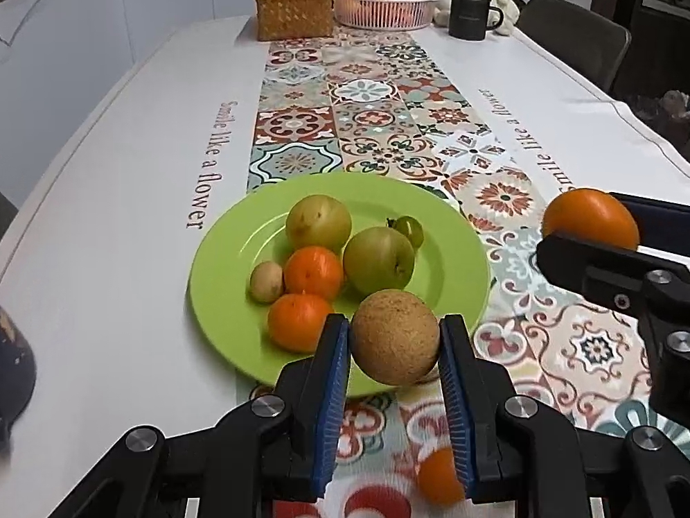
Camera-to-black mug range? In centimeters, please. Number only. 82.4
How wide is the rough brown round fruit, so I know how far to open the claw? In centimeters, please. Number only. 2.4
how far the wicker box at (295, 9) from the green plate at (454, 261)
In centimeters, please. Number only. 68.5
